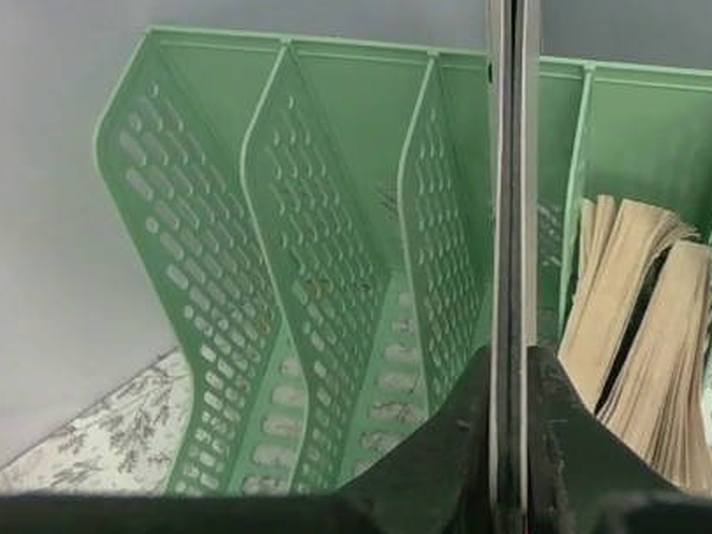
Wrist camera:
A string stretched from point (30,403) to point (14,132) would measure 0.25 metres.
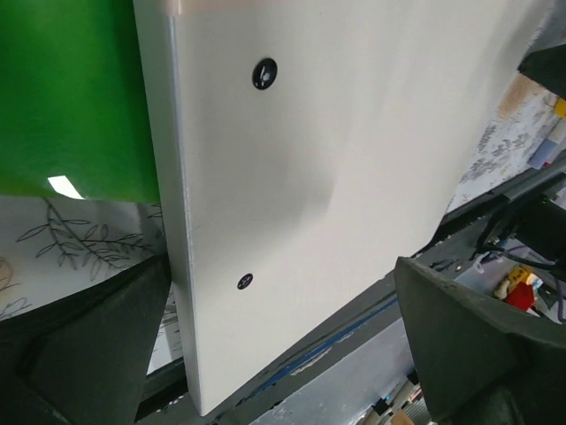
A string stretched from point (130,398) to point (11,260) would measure 0.05 metres.
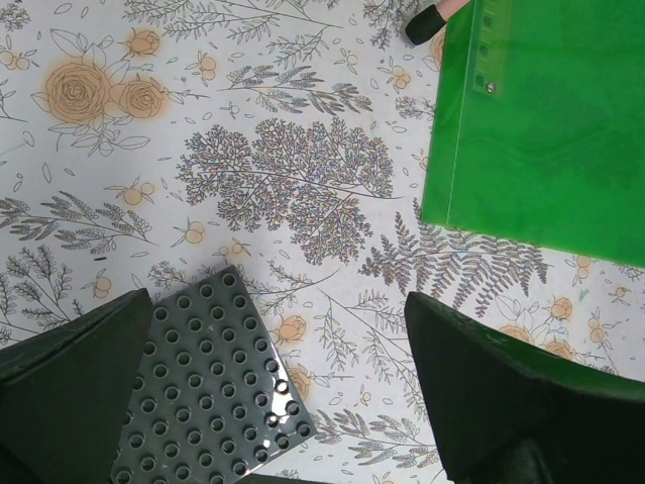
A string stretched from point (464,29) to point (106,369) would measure 0.35 metres.
